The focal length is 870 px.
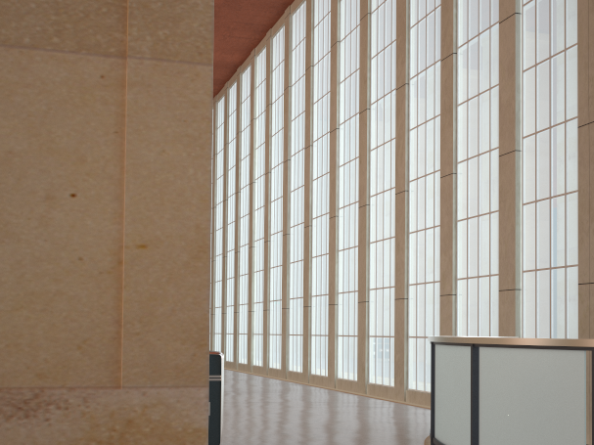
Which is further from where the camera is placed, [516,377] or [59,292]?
[516,377]

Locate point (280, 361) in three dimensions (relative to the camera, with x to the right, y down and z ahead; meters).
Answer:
(-0.80, 6.70, 41.39)

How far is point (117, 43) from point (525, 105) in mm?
17928

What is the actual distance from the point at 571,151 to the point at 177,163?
1618 centimetres

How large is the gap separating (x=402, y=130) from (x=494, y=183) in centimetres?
615

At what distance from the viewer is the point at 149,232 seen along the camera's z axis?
5433 mm

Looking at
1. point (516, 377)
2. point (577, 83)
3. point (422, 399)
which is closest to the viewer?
point (516, 377)

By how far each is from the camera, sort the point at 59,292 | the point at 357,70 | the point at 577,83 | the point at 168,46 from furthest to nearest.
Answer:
the point at 357,70, the point at 577,83, the point at 168,46, the point at 59,292

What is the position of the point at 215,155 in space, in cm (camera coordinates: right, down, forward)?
(-532, -438, 5721)

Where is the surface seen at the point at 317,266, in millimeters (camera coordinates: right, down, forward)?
(873, 1879, 36786)

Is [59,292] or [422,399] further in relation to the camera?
[422,399]

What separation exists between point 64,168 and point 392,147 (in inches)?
985

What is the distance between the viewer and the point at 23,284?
204 inches

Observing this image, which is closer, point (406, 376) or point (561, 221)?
point (561, 221)

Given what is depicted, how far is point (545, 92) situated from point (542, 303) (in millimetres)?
5077

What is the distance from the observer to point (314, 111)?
3820 cm

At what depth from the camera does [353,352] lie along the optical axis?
1270 inches

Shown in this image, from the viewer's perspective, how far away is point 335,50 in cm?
3556

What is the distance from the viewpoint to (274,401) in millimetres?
22351

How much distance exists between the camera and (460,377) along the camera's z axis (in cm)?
1168

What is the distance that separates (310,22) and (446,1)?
43.8 feet

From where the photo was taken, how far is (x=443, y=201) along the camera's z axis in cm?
2565

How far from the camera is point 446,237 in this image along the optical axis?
83.1ft
